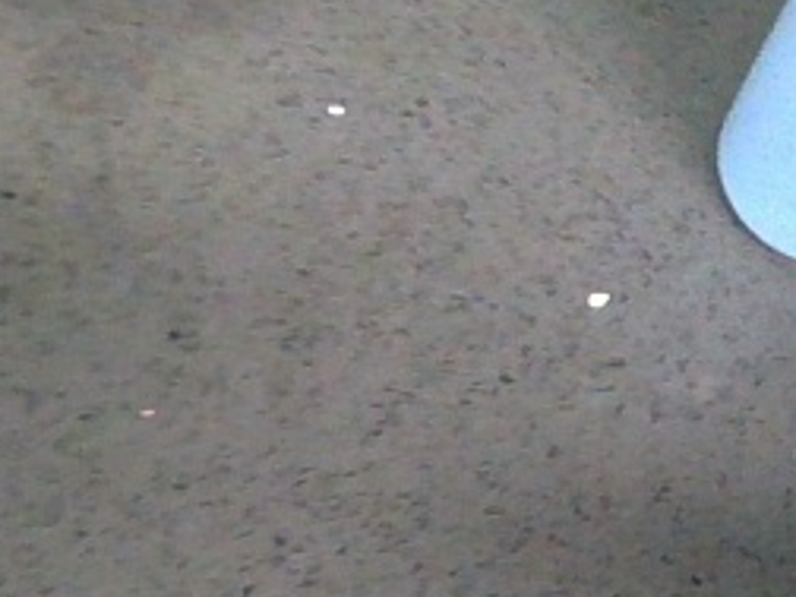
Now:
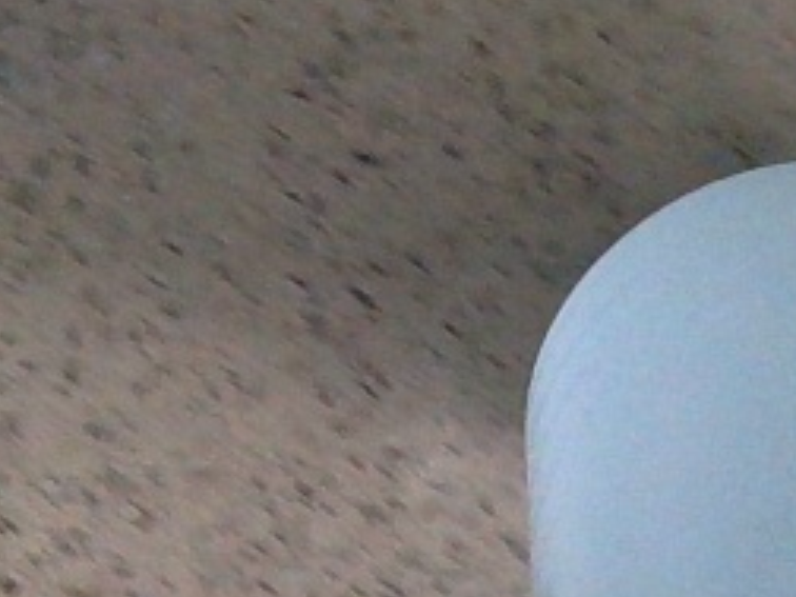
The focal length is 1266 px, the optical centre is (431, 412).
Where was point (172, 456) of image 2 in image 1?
[770, 346]
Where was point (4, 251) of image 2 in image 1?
[678, 250]
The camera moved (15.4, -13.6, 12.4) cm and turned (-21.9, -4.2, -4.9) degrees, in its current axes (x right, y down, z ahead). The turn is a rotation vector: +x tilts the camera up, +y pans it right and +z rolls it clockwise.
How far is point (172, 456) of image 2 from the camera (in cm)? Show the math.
Match in image 1: (770, 346)
Lens distortion: small
Corrected for the turn = (770, 346) rotated by (21.9, 4.2, 4.9) degrees = (939, -144)
Parallax in x = 939 - 172 = 767 px
Pixels from centre = 939 - 431 = 508 px
Depth = (focal length * move right - pixels from centre * move ahead) / parallax = (1266 * 15.4 - 508 * 12.4) / 767 = (19496.4 - 6299.2) / 767 = 13197.2 / 767 = 17.2 cm
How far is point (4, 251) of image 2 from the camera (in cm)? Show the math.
Match in image 1: (678, 250)
Lens distortion: small
Corrected for the turn = (678, 250) rotated by (21.9, 4.2, 4.9) degrees = (855, -272)
Parallax in x = 855 - 4 = 851 px
Pixels from centre = 855 - 431 = 424 px
Depth = (focal length * move right - pixels from centre * move ahead) / parallax = (1266 * 15.4 - 424 * 12.4) / 851 = (19496.4 - 5257.6) / 851 = 14238.8 / 851 = 16.7 cm
